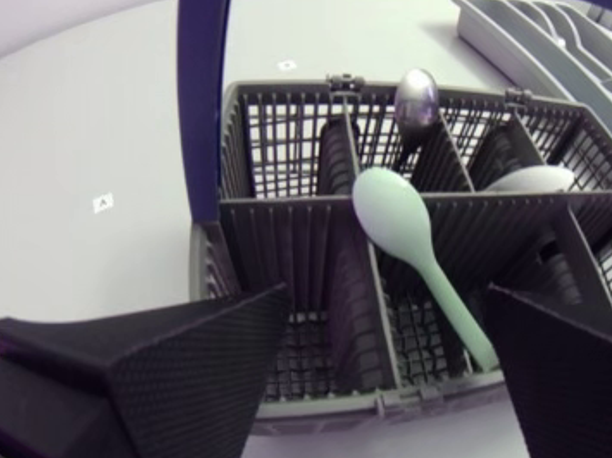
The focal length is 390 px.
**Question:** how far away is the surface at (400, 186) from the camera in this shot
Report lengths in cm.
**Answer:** I'd say 14.0 cm.

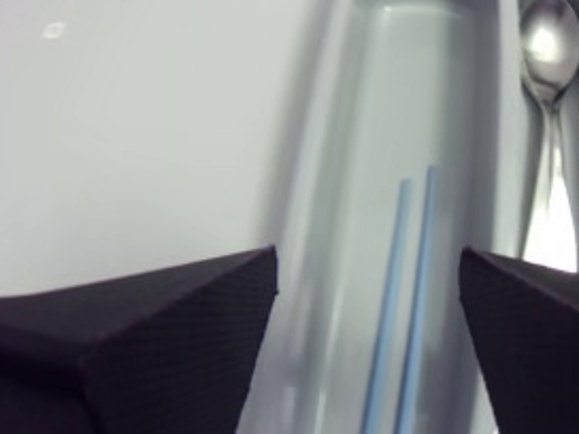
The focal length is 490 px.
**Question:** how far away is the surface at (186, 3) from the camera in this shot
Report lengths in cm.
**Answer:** I'd say 31.4 cm.

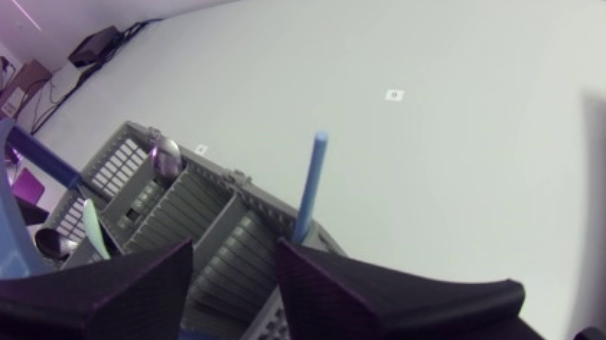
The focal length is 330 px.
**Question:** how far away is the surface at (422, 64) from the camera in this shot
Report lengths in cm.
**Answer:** I'd say 33.4 cm.

